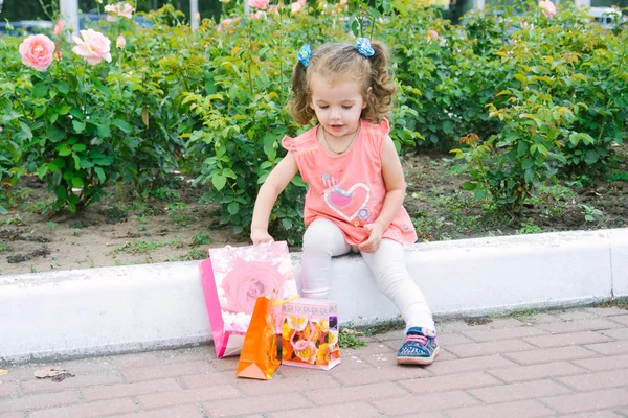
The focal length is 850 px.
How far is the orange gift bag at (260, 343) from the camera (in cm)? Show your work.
Edges: (274, 299), (252, 379)
True size ~ 30.7 cm
Size in pixels = sqrt((274 - 252)**2 + (379 - 299)**2) = 83 px
Depth = focal length * true size / size in pixels = 850 * 30.7 / 83 = 314.4 cm
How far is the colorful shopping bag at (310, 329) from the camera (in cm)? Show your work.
Edges: (310, 299), (310, 368)
True size ~ 26.5 cm
Size in pixels = 368 - 299 = 69 px
Depth = focal length * true size / size in pixels = 850 * 26.5 / 69 = 326.4 cm
